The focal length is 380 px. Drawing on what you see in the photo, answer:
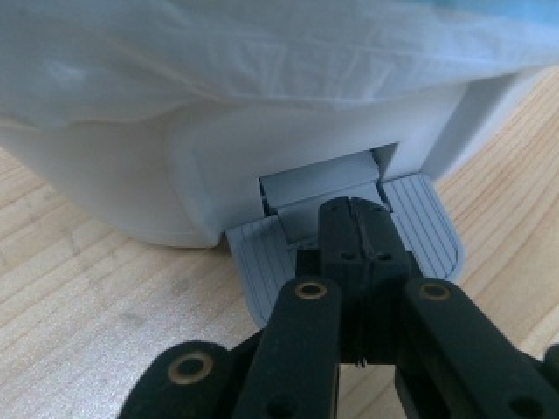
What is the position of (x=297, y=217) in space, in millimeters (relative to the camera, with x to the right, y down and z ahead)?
(5, 2, 98)

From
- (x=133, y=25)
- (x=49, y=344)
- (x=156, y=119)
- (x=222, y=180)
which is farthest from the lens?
(x=49, y=344)

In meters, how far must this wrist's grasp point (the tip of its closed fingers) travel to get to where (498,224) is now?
0.06

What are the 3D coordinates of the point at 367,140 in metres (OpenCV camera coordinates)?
(0.023, -0.018, 0.096)

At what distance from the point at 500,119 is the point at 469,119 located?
0.01 metres

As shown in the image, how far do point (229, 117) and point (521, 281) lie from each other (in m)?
0.10

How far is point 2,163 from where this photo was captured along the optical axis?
142 mm

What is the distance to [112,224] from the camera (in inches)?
4.14

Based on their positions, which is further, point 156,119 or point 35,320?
point 35,320

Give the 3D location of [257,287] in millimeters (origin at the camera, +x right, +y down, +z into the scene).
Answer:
(-5, 18, 88)

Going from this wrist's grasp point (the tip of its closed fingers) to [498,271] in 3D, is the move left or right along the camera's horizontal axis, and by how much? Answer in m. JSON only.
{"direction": "right", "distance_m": 0.050}

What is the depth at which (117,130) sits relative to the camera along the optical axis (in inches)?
2.49

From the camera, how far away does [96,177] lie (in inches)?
3.03

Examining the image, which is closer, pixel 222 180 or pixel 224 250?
pixel 222 180

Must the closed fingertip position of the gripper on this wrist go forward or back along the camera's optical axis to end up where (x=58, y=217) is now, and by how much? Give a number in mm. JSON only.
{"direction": "forward", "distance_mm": 20}

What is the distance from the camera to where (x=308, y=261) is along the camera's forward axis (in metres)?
0.09

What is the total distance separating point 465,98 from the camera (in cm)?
8.8

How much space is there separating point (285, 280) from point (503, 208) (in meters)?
0.08

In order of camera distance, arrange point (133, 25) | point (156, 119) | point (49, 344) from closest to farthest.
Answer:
point (133, 25) < point (156, 119) < point (49, 344)

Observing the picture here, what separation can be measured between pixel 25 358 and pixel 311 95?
0.12 meters

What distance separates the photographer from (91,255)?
0.12 meters

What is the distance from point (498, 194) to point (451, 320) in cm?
8.4

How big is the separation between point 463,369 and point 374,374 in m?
0.06

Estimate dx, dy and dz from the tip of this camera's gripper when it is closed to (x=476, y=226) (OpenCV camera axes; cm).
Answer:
(4.6, -0.2, 0.8)

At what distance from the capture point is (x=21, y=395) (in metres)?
0.11

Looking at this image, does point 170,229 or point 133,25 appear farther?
point 170,229

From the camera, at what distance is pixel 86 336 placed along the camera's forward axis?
0.11 meters
